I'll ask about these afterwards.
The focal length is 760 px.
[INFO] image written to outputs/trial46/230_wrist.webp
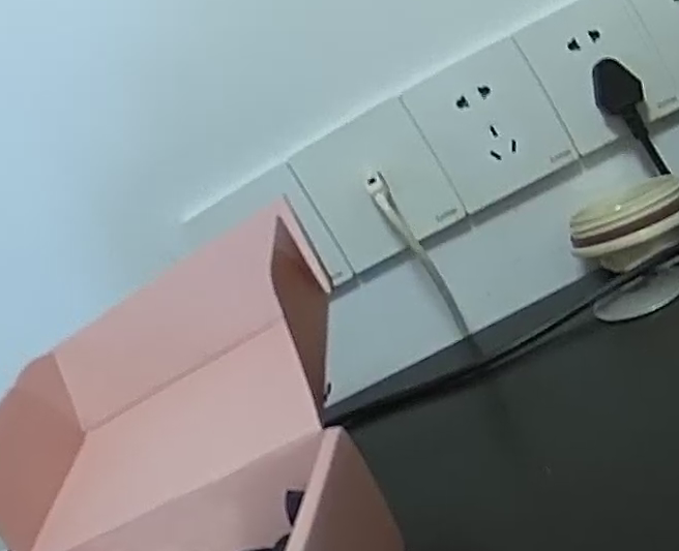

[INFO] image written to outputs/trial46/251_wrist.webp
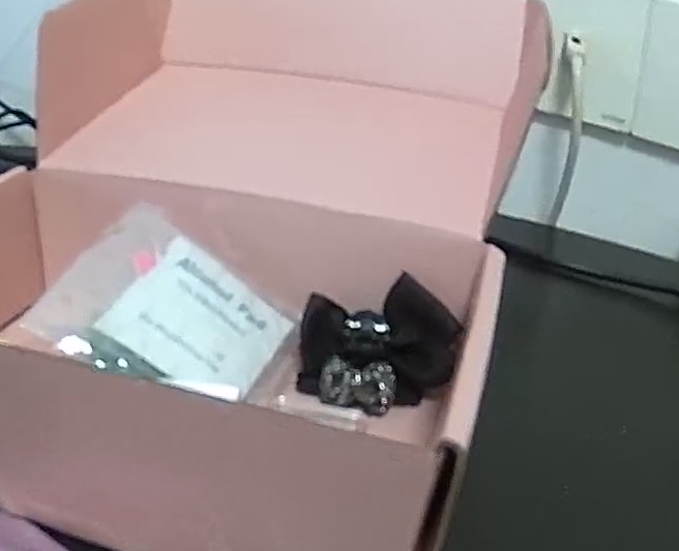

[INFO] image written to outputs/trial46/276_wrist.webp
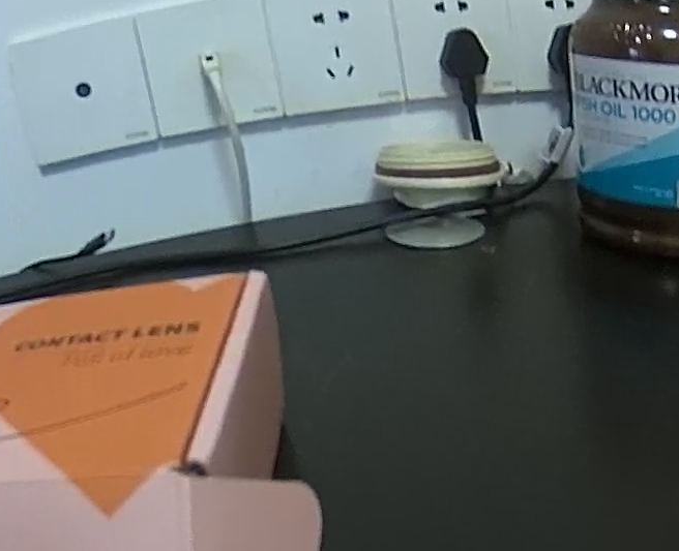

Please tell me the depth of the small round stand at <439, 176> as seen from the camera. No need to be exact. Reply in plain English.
Around 477 mm.
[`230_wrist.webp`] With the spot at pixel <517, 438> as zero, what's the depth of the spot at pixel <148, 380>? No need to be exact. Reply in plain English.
The spot at pixel <148, 380> sits 73 mm further back.
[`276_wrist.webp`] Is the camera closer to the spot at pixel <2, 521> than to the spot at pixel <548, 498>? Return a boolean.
true
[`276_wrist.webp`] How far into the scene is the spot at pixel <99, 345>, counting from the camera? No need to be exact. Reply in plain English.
I'd estimate 216 mm.
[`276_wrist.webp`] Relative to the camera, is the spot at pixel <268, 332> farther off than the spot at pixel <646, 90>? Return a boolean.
false
